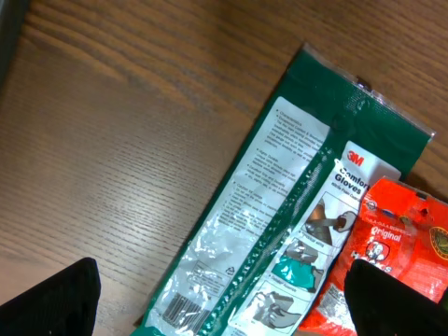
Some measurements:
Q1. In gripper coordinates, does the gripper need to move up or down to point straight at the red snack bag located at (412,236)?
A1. Go down.

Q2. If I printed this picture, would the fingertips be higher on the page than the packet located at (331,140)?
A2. No.

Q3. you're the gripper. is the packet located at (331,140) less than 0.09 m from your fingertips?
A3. no

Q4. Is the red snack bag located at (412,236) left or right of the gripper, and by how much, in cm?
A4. 15.9 cm right or so.

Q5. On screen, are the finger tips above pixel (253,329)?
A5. Yes.

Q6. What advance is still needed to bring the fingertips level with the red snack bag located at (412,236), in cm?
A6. Looks like 12.9 cm.

